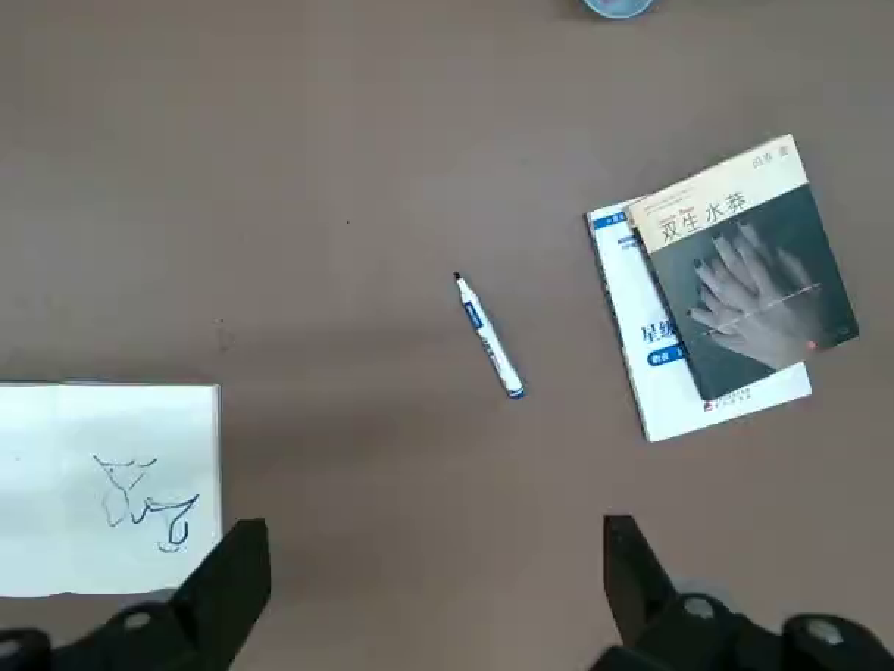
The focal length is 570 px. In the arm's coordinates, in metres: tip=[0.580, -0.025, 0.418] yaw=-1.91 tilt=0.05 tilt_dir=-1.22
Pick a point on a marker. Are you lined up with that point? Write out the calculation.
Marker: pixel (481, 324)
Going straight down, the gripper lands at: (449, 340)
Offset right in the picture ≈ 0.031 m
Offset up in the picture ≈ 0.017 m
Picture right, in the arm's axes = (cos(yaw), sin(yaw)) = (cos(-1.91), sin(-1.91)) = (-0.333, -0.943)
Picture up, in the arm's axes = (-sin(yaw), cos(yaw)) = (0.943, -0.333)
Move = offset right * picture right + offset up * picture up = 0.031 * (-0.333, -0.943) + 0.017 * (0.943, -0.333) = (0.006, -0.035) m
New position = tip + move = (0.580, -0.025) + (0.006, -0.035) = (0.586, -0.060) m
Length of the move = sqrt(0.006^2 + (-0.035)^2) = 0.036 m
Lined up (within 0.02 m)? 0.036 >= 0.02, so no
